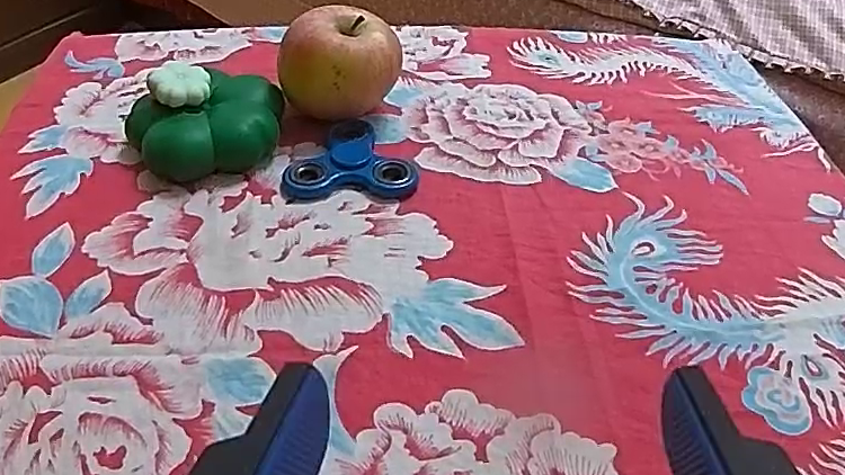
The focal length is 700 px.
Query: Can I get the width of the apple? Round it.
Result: 3 in
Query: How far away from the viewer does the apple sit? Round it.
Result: 15 in
